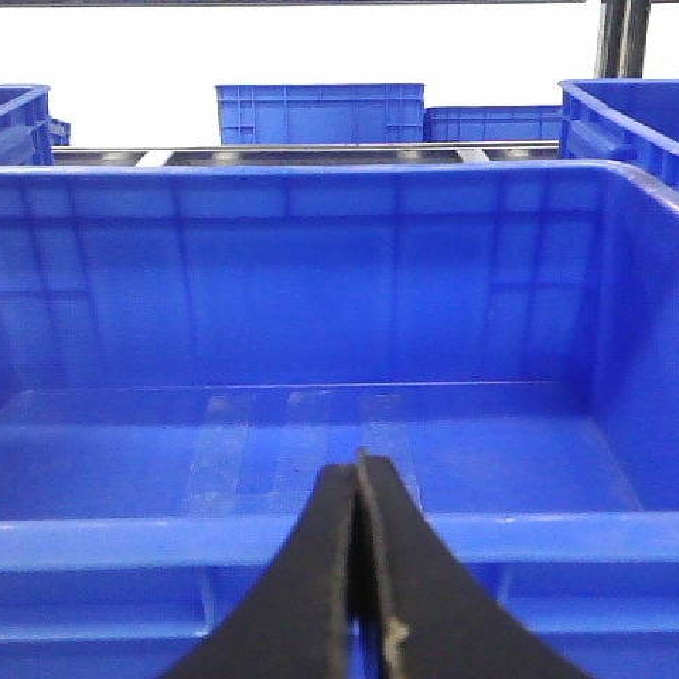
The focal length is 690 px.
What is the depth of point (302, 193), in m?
0.419
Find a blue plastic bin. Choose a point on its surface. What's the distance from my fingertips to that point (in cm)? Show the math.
Where the fingertips would meet: pixel (357, 513), depth: about 11.7 cm
Blue plastic bin: pixel (258, 113), depth: about 125.6 cm
Forward = object depth - fingertip depth = 125.6 - 11.7 = 113.9 cm
Right of the fingertips: about -17.3 cm
Down from the fingertips: about -41.4 cm
Distance = sqrt(forward^2 + right^2 + down^2) = sqrt(113.9^2 + (-17.3)^2 + (-41.4)^2) = 122.4 cm
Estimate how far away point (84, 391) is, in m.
0.481
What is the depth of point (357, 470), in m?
0.109
